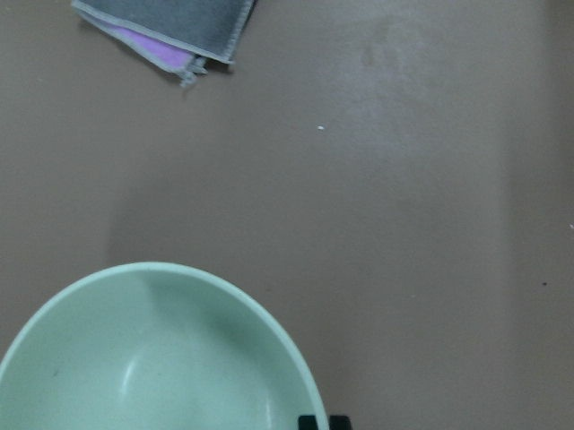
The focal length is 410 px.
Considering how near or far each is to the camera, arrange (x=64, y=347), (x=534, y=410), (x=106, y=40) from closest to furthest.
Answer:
1. (x=64, y=347)
2. (x=534, y=410)
3. (x=106, y=40)

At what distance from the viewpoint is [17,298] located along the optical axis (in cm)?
30.1

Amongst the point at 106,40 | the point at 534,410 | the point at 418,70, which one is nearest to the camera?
the point at 534,410

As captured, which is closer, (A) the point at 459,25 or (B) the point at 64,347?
(B) the point at 64,347

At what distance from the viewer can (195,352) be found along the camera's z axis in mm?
213

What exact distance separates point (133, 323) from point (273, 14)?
0.240m

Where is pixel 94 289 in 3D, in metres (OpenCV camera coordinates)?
(-0.090, 0.035, 0.192)

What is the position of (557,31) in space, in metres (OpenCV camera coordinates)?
(0.190, -0.129, 0.291)

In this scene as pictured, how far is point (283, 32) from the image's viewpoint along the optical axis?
0.310 m

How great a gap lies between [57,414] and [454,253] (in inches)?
9.61

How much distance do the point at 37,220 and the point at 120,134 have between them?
8.9cm

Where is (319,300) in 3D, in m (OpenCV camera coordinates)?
(0.021, 0.059, 0.281)

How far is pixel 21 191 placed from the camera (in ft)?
1.023

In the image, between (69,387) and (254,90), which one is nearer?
(69,387)

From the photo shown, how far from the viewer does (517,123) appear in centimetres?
28.5

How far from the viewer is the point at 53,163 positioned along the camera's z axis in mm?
312

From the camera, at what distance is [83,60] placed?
0.322 m

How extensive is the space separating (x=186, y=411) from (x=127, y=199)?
0.524 feet

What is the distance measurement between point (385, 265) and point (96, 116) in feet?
0.787

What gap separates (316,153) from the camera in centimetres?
29.5

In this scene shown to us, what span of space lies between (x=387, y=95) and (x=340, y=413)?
22.0 centimetres

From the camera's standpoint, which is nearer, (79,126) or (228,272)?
(228,272)

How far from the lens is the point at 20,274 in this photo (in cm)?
30.3
